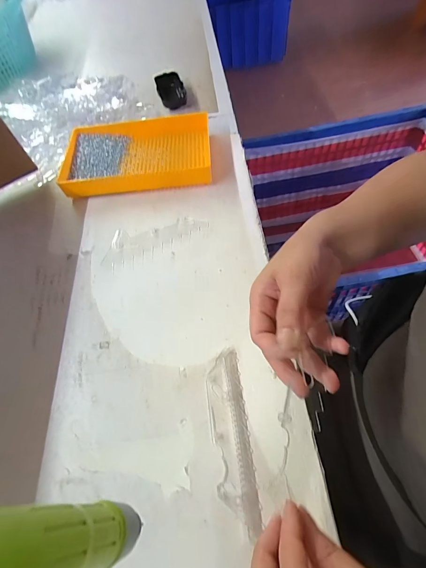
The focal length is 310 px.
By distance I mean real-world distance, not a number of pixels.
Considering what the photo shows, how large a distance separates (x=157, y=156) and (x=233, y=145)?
134mm

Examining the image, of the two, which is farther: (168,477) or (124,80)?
(124,80)

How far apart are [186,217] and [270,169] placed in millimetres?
787

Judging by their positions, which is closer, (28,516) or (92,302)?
(28,516)

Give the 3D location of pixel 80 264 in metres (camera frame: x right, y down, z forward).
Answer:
(-0.187, -0.028, 0.436)

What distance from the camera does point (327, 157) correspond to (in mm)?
1130

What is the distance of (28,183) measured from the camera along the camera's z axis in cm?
54.5

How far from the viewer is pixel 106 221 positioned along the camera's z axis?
18.65 inches

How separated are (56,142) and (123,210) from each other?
228 millimetres

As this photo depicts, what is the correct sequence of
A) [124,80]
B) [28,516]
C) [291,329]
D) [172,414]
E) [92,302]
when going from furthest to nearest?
[124,80] > [92,302] > [172,414] > [291,329] > [28,516]

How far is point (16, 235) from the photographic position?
1.586 ft

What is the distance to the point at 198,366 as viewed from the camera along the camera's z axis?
34.7 cm

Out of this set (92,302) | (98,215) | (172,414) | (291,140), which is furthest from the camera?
(291,140)

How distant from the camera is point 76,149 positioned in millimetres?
530

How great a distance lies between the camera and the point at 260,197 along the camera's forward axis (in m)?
1.23

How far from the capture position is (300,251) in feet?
0.90

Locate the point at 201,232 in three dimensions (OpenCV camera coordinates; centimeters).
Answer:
(-1.7, -7.6, 45.1)

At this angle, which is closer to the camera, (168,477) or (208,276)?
(168,477)

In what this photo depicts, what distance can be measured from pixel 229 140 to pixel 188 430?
47.0 cm

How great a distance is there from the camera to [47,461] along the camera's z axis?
1.016ft

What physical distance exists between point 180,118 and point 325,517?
1.905 feet

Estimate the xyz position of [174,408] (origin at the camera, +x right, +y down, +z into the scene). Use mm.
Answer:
(-41, 132, 327)

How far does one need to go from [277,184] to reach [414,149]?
507 mm
